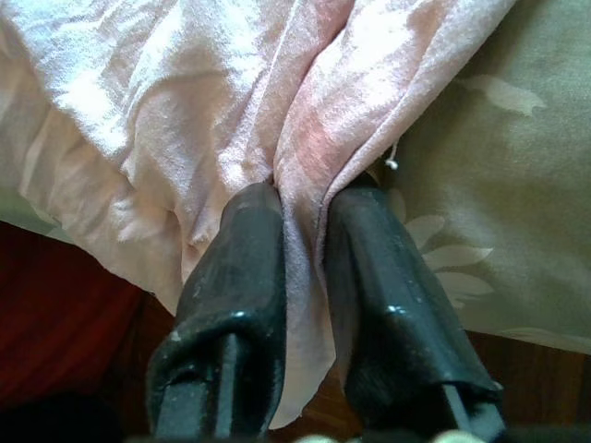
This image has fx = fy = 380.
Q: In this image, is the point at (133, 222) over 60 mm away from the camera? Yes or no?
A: Yes
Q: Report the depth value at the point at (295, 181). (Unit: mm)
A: It's 85 mm away.
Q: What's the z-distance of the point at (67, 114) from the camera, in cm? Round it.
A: It's 13 cm away.
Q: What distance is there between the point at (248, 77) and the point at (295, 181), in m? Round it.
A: Around 0.04 m.
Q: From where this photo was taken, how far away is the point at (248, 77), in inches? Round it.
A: I'd estimate 4 in.
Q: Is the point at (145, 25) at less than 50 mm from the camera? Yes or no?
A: No
